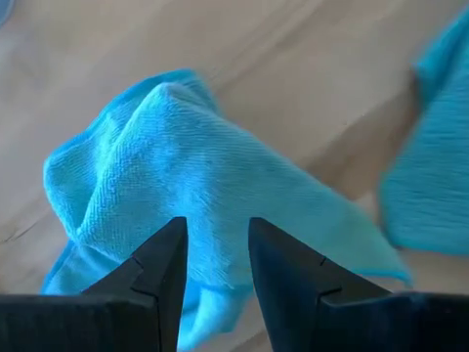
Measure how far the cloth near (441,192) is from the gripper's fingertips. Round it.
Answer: The cloth near (441,192) is 16cm away.
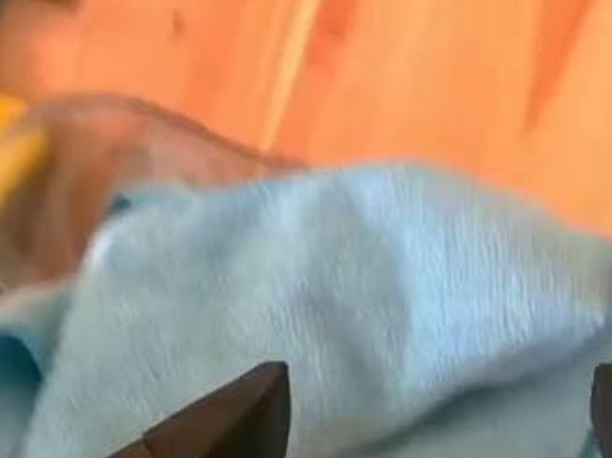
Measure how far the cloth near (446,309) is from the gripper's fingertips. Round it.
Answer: The cloth near (446,309) is 5cm away.
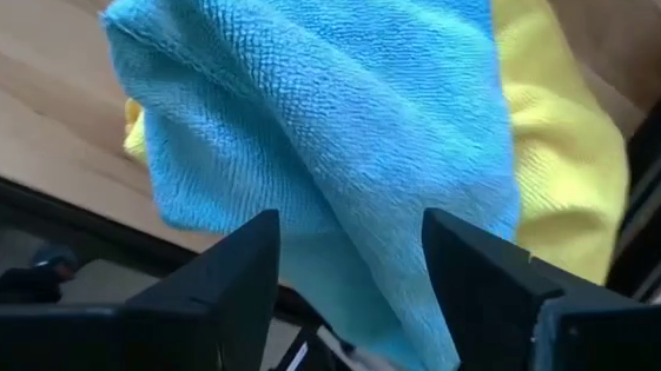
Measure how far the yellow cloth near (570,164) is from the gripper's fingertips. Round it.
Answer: The yellow cloth near (570,164) is 12cm away.
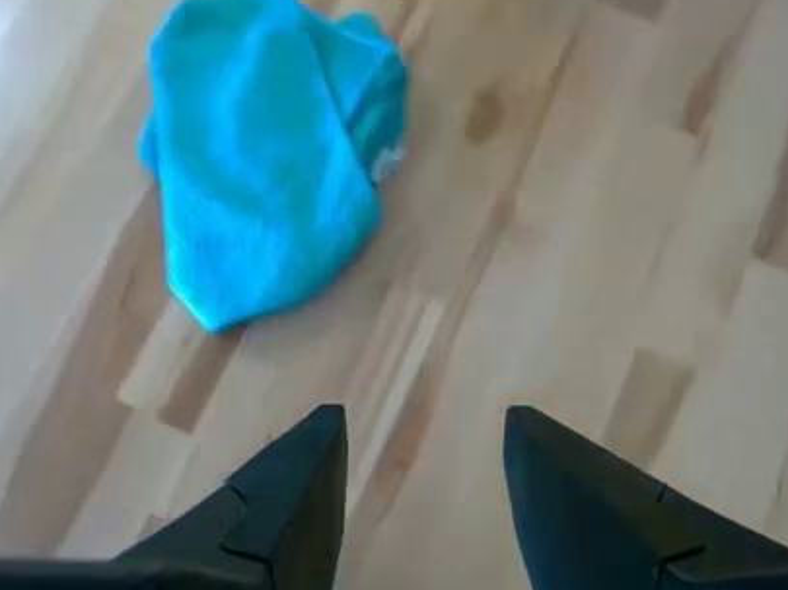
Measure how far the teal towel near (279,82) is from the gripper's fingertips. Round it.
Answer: The teal towel is 28cm away.
